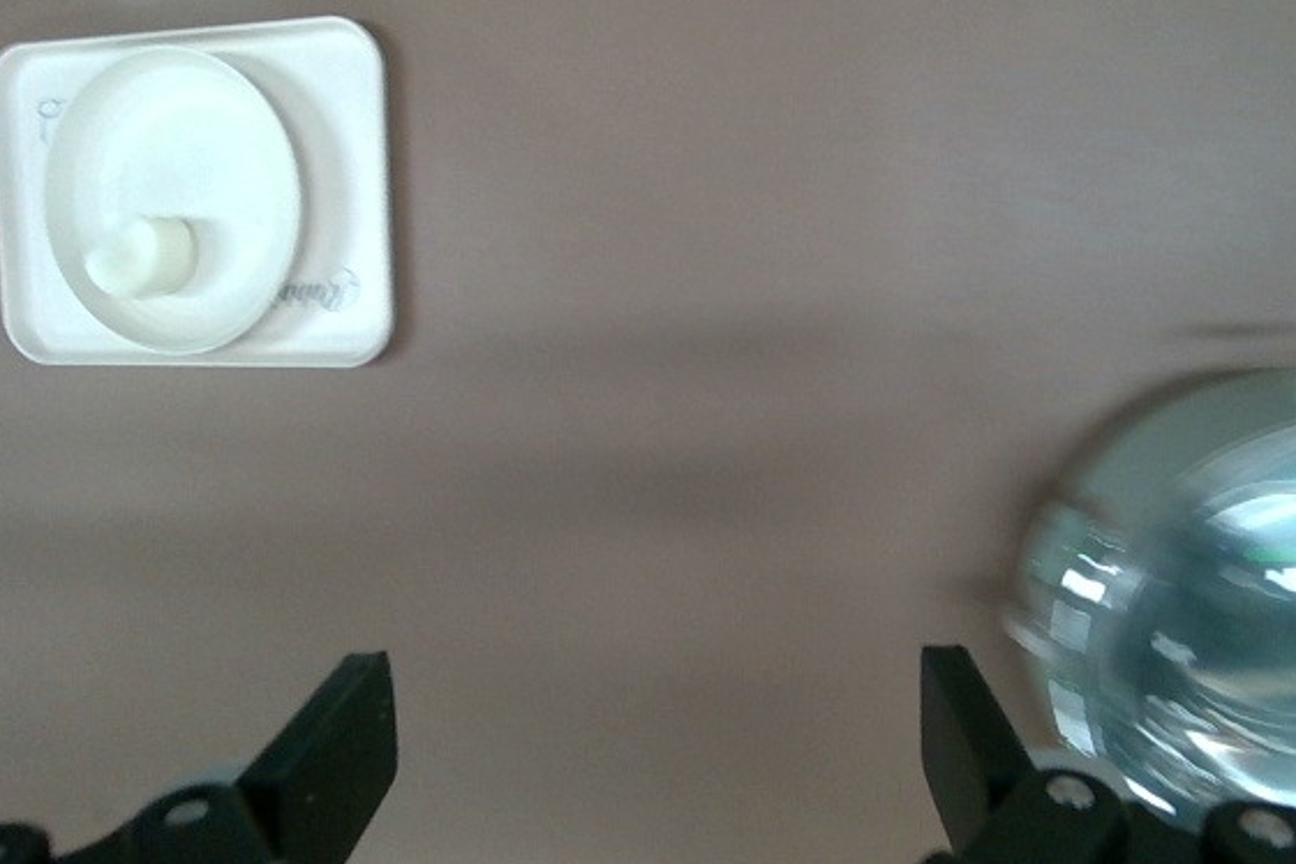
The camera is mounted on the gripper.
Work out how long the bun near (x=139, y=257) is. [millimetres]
73 mm
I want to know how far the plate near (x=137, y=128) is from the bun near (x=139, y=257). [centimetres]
9.8 cm
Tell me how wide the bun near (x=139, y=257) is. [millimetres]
48 mm
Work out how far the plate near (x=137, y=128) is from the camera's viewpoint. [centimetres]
59.5 cm
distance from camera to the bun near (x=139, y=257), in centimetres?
56.4 cm
